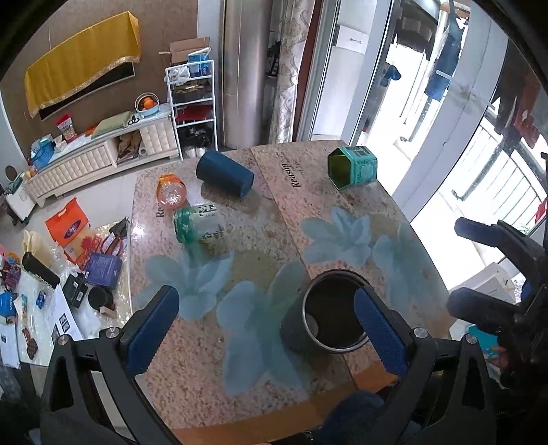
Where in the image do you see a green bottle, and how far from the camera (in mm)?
[199, 224], 350 mm

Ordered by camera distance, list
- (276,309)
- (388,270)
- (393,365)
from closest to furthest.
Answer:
1. (393,365)
2. (276,309)
3. (388,270)

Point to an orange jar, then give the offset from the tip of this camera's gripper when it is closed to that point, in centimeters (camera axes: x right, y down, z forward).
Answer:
[170, 192], offset (-20.4, -10.8, 26.4)

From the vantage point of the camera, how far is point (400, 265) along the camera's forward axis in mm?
400

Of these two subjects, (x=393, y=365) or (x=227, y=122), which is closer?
(x=393, y=365)

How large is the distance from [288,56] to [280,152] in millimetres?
1069

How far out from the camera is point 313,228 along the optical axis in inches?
17.12

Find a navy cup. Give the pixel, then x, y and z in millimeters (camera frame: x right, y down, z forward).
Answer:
(224, 174), at (-95, -112, 425)

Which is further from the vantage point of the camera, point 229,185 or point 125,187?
point 125,187

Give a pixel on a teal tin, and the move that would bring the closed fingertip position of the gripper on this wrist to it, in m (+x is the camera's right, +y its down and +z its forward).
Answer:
(353, 168), offset (0.187, -0.169, 0.304)

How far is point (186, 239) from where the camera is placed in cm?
35.3

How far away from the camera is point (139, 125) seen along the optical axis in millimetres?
1270

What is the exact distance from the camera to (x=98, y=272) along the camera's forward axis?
1.841 ft

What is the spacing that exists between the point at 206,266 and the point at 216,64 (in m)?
1.51

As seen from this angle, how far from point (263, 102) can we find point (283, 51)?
0.58 metres

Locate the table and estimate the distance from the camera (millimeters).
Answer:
[212, 346], 289 millimeters

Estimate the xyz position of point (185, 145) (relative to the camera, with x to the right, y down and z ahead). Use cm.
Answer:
(-71.3, -69.8, 158.5)

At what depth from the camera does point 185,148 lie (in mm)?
1592

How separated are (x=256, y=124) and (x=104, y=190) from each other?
4.727ft

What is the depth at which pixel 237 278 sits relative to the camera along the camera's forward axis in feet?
1.18

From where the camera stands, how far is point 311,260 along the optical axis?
392 mm

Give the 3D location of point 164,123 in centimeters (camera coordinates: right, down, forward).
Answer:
(-82.7, -82.1, 135.3)
